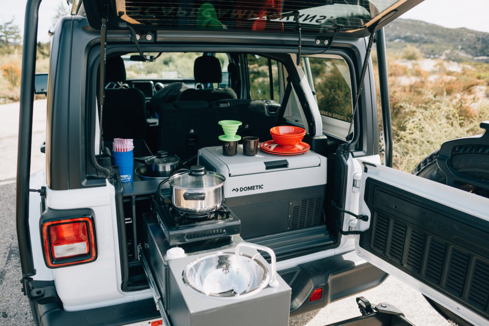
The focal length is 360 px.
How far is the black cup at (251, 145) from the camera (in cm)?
224.6
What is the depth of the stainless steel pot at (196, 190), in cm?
160.0
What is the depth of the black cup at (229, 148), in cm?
224.0
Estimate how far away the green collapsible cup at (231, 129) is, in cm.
222.9
